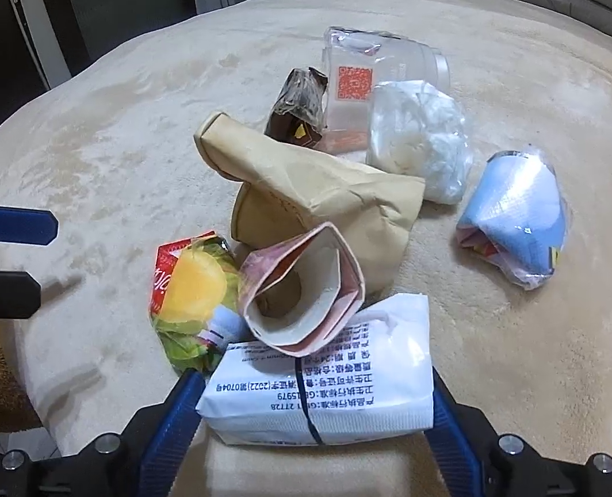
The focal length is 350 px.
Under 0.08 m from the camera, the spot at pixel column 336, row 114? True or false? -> False.
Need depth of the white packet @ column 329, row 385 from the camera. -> Looks like 0.097 m.
